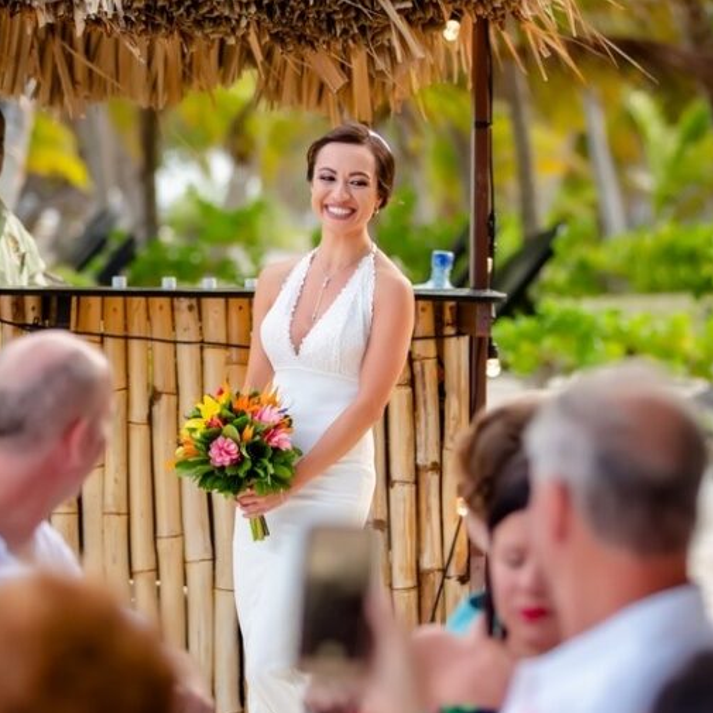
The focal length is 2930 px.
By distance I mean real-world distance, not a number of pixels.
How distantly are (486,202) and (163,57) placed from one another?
3298 millimetres

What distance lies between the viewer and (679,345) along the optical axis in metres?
24.8

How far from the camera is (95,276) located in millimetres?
33230

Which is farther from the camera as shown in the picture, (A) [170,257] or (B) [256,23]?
(A) [170,257]

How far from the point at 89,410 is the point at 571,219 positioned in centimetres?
5777

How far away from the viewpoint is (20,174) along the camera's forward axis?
80.5 ft

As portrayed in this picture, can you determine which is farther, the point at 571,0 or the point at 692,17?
the point at 692,17

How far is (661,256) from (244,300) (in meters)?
35.2

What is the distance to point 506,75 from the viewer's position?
38.2 meters

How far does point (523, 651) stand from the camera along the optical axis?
14.8 feet

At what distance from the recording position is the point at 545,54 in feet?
30.2

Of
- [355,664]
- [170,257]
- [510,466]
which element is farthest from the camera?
[170,257]

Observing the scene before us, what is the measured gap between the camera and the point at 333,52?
11.0m

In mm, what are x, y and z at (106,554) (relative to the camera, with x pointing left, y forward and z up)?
(815, 9557, -644)

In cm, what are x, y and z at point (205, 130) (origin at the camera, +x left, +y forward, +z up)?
(357, 6929, 534)

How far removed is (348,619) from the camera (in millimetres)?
3774

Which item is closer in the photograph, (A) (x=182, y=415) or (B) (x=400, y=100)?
(A) (x=182, y=415)

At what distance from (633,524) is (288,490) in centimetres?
443

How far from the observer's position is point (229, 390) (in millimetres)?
8367

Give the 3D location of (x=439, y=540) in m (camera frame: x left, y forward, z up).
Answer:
(-0.27, 9.49, -0.59)

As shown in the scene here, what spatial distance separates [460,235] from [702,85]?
4402mm

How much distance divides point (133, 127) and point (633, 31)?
64.0 ft

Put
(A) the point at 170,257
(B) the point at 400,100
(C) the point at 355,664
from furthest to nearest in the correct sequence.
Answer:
1. (A) the point at 170,257
2. (B) the point at 400,100
3. (C) the point at 355,664
